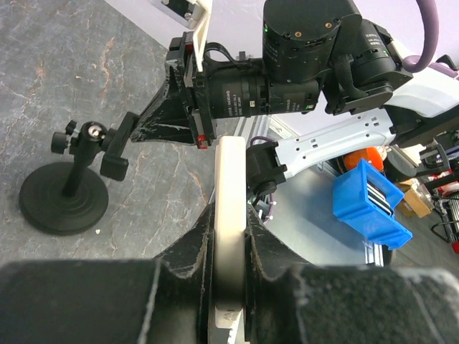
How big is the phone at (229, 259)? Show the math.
Physical span ~ 7.8 cm
Endpoints: (229, 136), (229, 327)
Span in the image = 327 - 136 = 191 px
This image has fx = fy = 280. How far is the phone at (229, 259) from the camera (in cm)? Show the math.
Distance from the camera = focal length * physical span / span in the image = 280 * 7.8 / 191 = 11.4 cm
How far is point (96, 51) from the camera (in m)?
0.556
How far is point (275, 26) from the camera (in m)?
0.194
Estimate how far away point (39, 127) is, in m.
0.432
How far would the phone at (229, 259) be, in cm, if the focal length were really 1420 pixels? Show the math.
Distance from the camera = focal length * physical span / span in the image = 1420 * 7.8 / 191 = 58.0 cm
